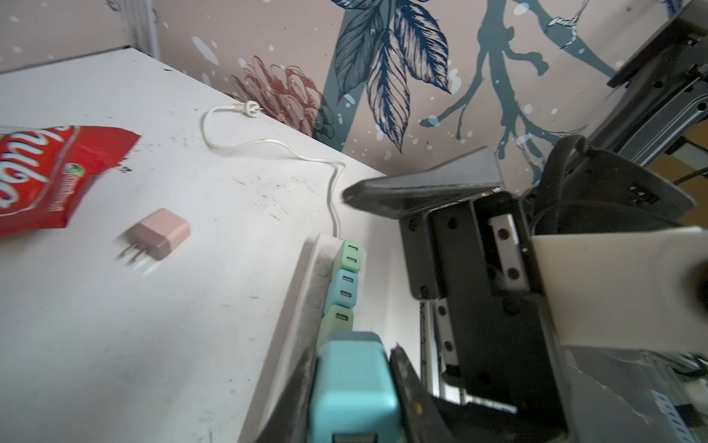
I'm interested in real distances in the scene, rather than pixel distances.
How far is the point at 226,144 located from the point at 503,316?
479 mm

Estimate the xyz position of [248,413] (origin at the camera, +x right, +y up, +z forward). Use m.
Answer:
(-0.097, -0.172, 0.232)

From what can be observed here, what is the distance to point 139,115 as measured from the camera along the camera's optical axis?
0.419 metres

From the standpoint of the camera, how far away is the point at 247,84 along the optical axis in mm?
595

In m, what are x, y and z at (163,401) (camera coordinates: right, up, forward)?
(-0.165, -0.151, 0.216)

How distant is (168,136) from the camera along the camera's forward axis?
1.353 feet

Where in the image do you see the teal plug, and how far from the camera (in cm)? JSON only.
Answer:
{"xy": [352, 391], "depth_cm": 6.8}

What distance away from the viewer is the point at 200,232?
328mm

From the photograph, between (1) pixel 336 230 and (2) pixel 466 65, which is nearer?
(1) pixel 336 230

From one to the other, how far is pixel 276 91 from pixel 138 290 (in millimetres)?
481

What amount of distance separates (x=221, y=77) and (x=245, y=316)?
1.824 feet

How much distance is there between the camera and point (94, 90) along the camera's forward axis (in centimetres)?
41.6

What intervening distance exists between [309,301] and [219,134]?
1.152 feet

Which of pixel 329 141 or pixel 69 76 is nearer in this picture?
pixel 69 76

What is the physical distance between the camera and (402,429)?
2.61 inches

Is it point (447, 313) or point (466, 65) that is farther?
point (466, 65)

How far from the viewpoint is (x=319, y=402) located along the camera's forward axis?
0.066 m

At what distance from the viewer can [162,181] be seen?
35.5cm
